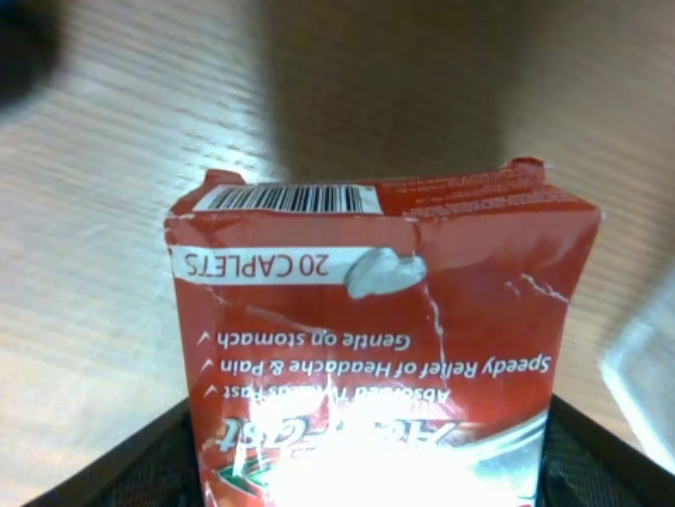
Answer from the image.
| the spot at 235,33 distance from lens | 4.9 inches |
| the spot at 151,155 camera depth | 5.5 inches |
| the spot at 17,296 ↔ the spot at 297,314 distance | 5.7 inches |
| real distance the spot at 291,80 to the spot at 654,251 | 5.4 inches |
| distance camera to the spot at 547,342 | 2.8 inches |
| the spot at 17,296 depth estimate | 6.5 inches |
